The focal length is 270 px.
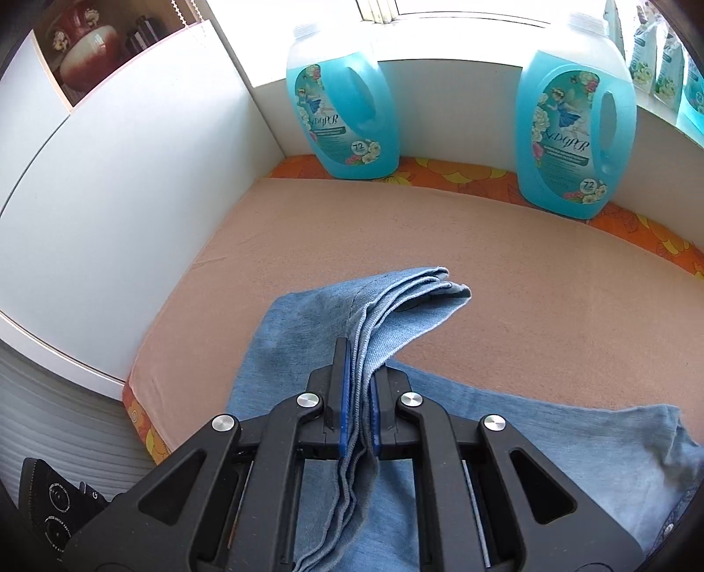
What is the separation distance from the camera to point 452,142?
373mm

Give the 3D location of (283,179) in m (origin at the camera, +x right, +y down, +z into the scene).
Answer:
(-0.141, -0.201, 0.513)

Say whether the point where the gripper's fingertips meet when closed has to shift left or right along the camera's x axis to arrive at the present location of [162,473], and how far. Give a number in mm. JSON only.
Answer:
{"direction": "left", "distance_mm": 48}

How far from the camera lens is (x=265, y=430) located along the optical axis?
0.063 metres

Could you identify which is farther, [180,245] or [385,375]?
[180,245]

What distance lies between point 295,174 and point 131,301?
1.322 feet

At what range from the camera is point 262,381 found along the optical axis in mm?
260

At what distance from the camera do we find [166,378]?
0.325 meters

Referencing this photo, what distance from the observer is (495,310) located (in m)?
0.264

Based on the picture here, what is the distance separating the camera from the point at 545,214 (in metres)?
0.303

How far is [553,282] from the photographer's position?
0.256 m

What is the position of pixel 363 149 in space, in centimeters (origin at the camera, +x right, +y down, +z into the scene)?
(1.7, -20.0, 38.6)

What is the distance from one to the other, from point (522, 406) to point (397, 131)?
1.339ft

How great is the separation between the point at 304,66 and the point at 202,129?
0.210m

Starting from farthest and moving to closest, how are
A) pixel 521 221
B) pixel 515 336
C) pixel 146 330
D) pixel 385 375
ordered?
1. pixel 146 330
2. pixel 521 221
3. pixel 515 336
4. pixel 385 375

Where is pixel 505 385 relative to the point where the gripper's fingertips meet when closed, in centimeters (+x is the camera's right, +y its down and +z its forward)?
(14.9, 6.8, 9.1)

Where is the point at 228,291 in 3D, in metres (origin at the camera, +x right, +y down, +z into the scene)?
(-0.189, 0.018, 0.382)

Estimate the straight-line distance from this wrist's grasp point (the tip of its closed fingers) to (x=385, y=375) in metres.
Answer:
0.037

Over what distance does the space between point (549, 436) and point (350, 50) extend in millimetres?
499

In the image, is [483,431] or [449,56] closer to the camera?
[483,431]

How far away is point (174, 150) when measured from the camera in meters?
0.333

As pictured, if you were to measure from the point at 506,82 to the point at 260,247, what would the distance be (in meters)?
0.438

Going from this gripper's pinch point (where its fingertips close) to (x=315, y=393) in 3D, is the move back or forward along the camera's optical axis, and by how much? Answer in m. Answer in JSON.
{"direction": "back", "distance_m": 0.048}

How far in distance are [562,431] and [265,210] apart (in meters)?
0.540

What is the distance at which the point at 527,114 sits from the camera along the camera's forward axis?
22.2cm

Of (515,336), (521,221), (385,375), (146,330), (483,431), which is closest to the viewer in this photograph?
(483,431)

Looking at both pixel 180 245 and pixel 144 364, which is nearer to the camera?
pixel 144 364
